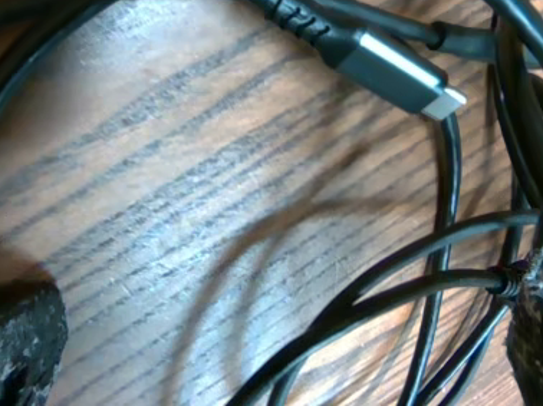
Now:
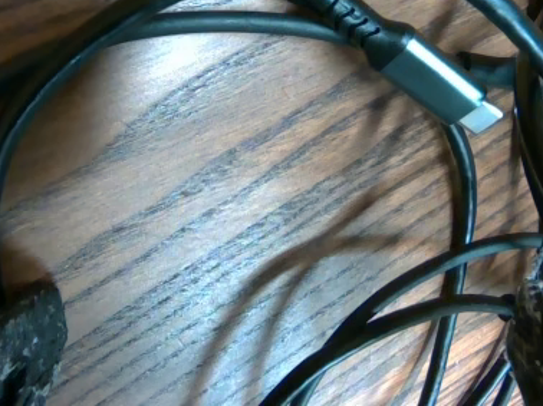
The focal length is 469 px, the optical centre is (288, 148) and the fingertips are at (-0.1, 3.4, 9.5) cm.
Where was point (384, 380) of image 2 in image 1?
[368, 352]
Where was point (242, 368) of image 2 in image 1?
[220, 344]
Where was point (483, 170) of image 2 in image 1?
[466, 132]
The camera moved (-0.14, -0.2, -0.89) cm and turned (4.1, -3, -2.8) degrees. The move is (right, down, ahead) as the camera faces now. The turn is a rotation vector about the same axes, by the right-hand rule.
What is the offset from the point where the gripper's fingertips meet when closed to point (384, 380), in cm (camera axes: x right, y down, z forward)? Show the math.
Same point in image 1: (368, 352)
Lens distortion: small, but there's too little parallax to triangulate reliably
Estimated depth ≈ 14.7 cm
Right of the camera = (x − centre x) × depth / focal length = (384 − 288) × 14.7 / 469 = 3.0 cm
Down from the camera = (y − centre y) × depth / focal length = (380 − 148) × 14.7 / 469 = 7.3 cm
From the fingertips = (right, down, depth) − fingertips = (3.0, 7.3, 14.7) − (-0.1, 3.4, 9.5) = (3.1, 3.9, 5.2) cm
Between the fingers? no
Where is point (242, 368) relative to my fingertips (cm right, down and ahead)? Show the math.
Same point in image 1: (220, 344)
Lens distortion: small, but there's too little parallax to triangulate reliably
Estimated depth ≈ 12.2 cm
Right of the camera = (x − centre x) × depth / focal length = (242 − 288) × 12.2 / 469 = -1.2 cm
Down from the camera = (y − centre y) × depth / focal length = (368 − 148) × 12.2 / 469 = 5.7 cm
From the fingertips = (right, down, depth) − fingertips = (-1.2, 5.7, 12.2) − (-0.1, 3.4, 9.5) = (-1.1, 2.3, 2.7) cm
Between the fingers? no
